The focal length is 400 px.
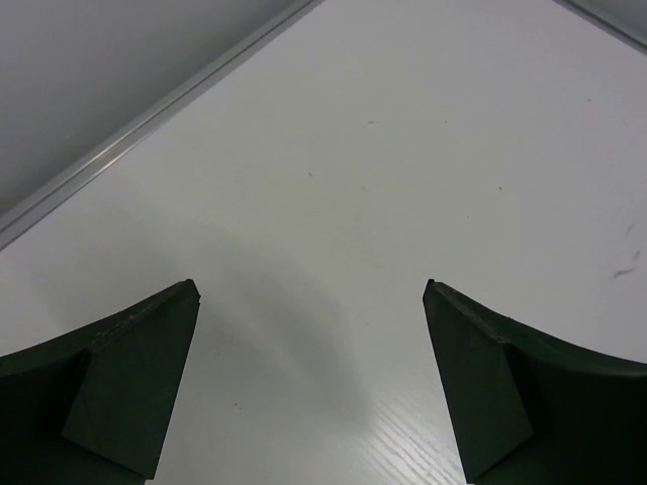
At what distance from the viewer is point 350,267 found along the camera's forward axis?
290mm

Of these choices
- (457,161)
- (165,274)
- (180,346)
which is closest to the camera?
(180,346)

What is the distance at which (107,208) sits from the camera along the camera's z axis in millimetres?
298

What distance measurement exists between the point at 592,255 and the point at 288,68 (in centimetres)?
29.5

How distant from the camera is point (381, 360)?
0.267 m

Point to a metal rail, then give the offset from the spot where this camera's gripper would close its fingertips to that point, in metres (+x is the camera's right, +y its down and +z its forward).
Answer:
(152, 111), offset (-0.158, -0.142, 0.221)

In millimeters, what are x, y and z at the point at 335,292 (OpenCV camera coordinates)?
(6, 35, 283)

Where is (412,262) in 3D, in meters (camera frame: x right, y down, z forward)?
(0.063, 0.014, 0.293)

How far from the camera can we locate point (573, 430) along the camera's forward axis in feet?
0.203

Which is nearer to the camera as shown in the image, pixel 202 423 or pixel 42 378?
pixel 42 378

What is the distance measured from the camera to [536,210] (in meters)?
0.313

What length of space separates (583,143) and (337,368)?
0.283 metres

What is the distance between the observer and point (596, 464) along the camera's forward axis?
0.061 m

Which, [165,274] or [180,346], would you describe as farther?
[165,274]

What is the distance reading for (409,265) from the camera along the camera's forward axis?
292 mm

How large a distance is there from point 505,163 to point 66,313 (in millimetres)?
352

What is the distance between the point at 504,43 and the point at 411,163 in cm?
16.9

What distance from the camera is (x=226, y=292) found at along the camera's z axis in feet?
0.916
